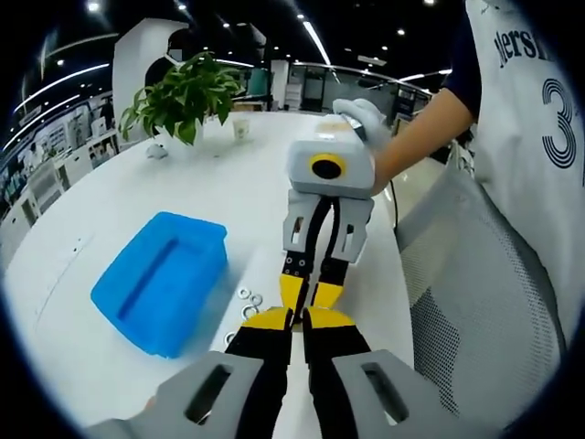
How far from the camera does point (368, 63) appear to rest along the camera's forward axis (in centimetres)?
399.7

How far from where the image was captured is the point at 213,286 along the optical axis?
0.683 feet

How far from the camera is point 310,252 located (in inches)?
6.80

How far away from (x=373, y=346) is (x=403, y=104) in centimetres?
628.4

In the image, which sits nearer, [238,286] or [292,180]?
[292,180]

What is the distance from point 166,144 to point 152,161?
3.35 inches

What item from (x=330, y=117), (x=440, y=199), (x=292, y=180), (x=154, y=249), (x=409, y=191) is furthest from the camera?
(x=409, y=191)

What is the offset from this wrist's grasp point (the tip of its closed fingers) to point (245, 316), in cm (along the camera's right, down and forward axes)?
(-5.8, 4.5, 6.8)

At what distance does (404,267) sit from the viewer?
282 mm

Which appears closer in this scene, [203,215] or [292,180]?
[292,180]

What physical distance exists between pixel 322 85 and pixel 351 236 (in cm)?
633.2

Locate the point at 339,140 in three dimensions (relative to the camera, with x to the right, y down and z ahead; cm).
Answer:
(3.1, -5.7, 12.6)

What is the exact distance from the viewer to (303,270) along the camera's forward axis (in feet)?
0.524

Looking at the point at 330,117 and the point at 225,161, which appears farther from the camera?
the point at 225,161

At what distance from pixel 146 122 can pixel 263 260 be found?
0.555 metres

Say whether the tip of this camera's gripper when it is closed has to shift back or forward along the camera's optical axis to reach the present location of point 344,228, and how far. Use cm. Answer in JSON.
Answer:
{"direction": "forward", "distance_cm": 5.0}

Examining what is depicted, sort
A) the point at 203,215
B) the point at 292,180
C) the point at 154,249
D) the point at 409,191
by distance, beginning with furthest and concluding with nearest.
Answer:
the point at 409,191
the point at 203,215
the point at 154,249
the point at 292,180

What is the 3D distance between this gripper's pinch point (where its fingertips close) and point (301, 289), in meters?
0.038

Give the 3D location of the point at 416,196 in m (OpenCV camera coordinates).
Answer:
(1.617, -0.325, 2.222)

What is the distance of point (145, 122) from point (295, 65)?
6152 mm

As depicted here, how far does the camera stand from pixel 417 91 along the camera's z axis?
13.056 feet

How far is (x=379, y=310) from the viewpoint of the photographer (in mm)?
198

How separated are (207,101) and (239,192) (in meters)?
0.314

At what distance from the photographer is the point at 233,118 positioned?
1.171 m

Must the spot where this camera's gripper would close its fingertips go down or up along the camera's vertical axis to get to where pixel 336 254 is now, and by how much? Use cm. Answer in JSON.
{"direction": "up", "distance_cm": 3.0}

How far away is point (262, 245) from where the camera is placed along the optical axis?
272 millimetres

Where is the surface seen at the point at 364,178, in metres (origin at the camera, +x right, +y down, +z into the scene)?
(0.054, -0.033, 0.143)
